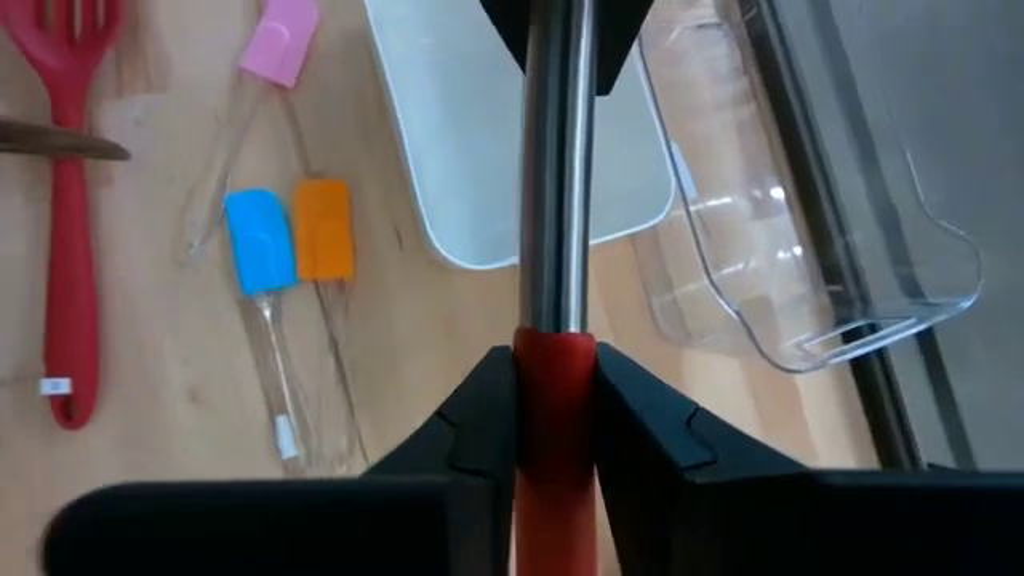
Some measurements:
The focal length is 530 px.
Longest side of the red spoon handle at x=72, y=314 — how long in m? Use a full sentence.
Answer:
At its longest, the red spoon handle at x=72, y=314 measures roughly 0.140 m.
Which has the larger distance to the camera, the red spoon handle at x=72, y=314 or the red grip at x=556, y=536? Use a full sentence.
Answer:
Between the red spoon handle at x=72, y=314 and the red grip at x=556, y=536, the object deeper in the scene is the red spoon handle.
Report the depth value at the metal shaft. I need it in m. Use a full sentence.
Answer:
The estimated depth of the metal shaft from the camera is 0.095 m.
